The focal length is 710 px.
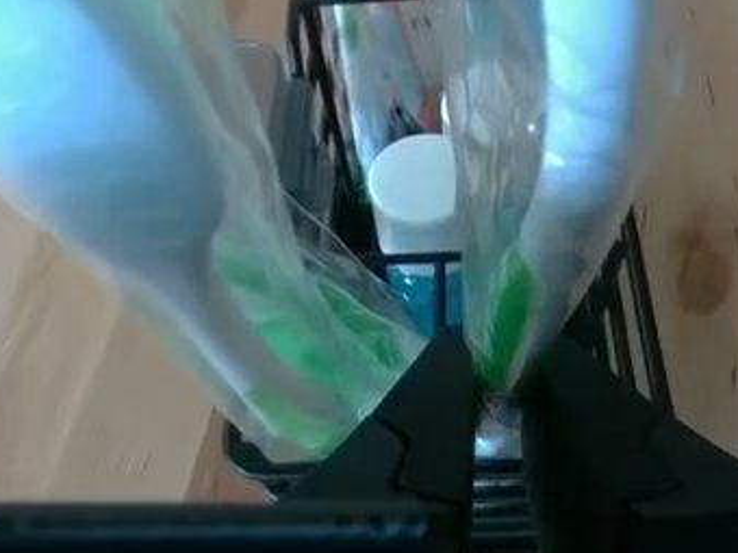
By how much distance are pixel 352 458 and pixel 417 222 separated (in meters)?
0.074

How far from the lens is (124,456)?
227mm

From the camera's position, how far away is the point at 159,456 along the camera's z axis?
225mm

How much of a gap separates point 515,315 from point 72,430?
19.4 cm

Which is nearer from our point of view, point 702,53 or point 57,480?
point 57,480

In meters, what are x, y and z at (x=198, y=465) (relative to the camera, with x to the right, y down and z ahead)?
(-0.052, 0.058, 0.222)

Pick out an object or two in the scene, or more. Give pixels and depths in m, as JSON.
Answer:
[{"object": "white cap", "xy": [415, 194], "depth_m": 0.137}]

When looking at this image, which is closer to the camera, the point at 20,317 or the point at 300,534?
the point at 300,534

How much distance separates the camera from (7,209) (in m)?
0.282

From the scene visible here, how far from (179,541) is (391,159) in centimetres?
11.1

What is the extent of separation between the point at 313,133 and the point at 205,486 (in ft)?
0.377

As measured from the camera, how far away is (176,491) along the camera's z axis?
0.219 m

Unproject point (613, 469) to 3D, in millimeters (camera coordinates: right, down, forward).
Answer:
(22, 18, 63)

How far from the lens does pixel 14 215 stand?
28.0 cm

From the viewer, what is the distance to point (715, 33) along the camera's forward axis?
27.8cm

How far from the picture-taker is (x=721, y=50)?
10.75 inches

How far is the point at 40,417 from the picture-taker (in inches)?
9.35

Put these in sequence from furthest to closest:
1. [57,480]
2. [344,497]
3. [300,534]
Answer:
1. [57,480]
2. [344,497]
3. [300,534]
